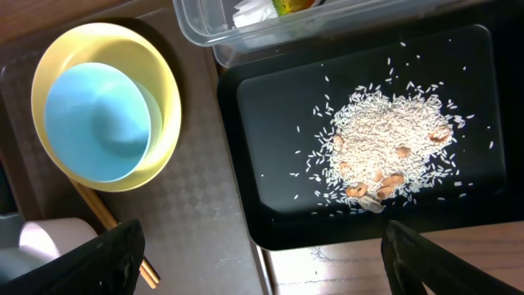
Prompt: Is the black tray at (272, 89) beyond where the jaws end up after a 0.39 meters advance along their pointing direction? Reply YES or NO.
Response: NO.

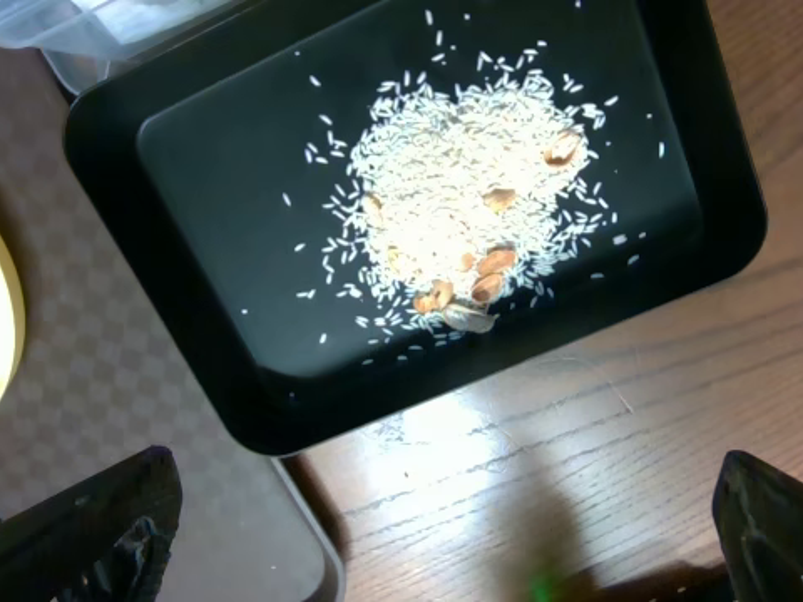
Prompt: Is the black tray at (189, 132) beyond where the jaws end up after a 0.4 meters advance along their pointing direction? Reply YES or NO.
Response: NO.

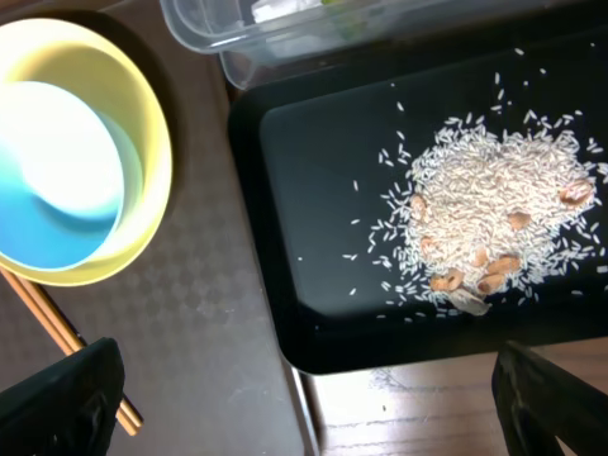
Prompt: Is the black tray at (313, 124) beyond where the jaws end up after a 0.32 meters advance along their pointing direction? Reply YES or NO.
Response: NO.

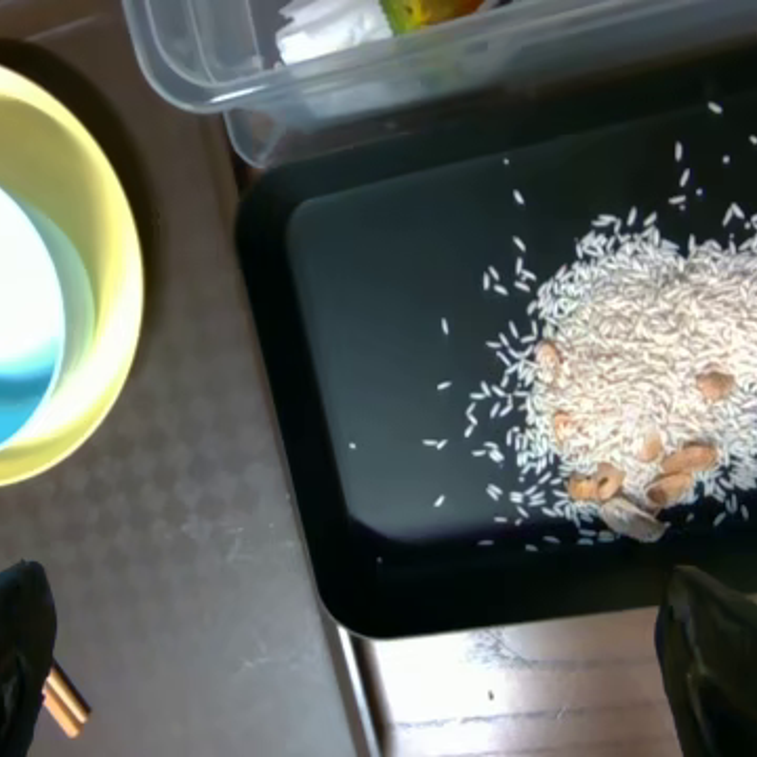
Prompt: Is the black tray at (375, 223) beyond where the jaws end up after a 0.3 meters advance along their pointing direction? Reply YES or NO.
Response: NO.

